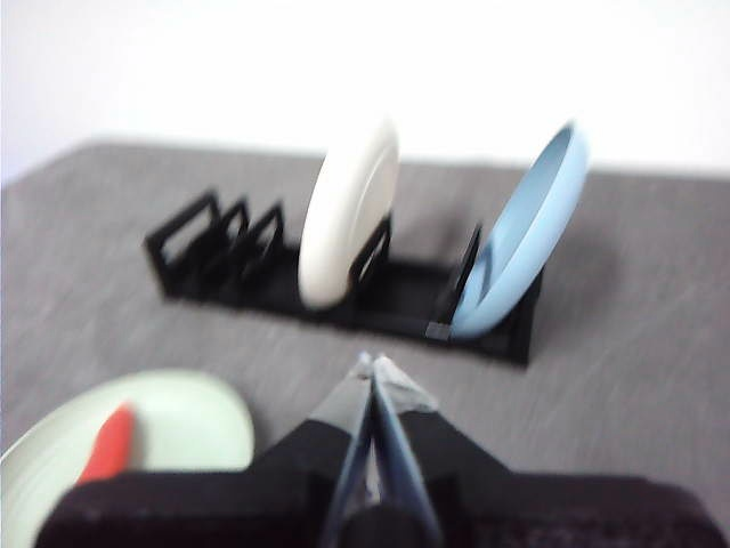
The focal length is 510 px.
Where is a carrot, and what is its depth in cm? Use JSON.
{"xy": [108, 445], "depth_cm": 39.9}
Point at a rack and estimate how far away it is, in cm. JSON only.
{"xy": [394, 303], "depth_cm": 53.3}
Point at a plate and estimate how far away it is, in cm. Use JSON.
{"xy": [171, 428], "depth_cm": 43.6}
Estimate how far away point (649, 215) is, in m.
0.639
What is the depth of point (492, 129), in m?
0.767
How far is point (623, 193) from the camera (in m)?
0.689
